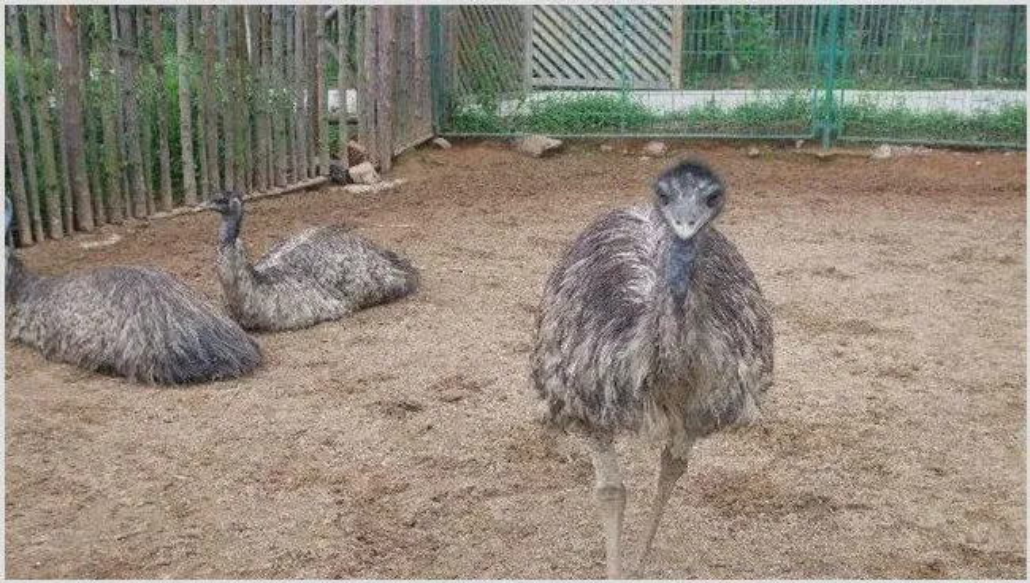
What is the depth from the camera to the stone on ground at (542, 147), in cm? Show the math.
Edge pixels: (516, 144), (562, 147)
True size parallel to the image plane ≈ 38.4 cm
Apparent size = √((562 - 516)² + (147 - 144)²) = 46 px
Focal length ≈ 1150 px
Distance = focal length × true size / apparent size = 1150 × 38.4 / 46 = 960.0 cm
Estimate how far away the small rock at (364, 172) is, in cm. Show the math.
Edge pixels: (348, 174), (379, 174)
True size parallel to the image plane ≈ 22.6 cm
Apparent size = 379 - 348 = 31 px
Distance = focal length × true size / apparent size = 1150 × 22.6 / 31 = 838.4 cm
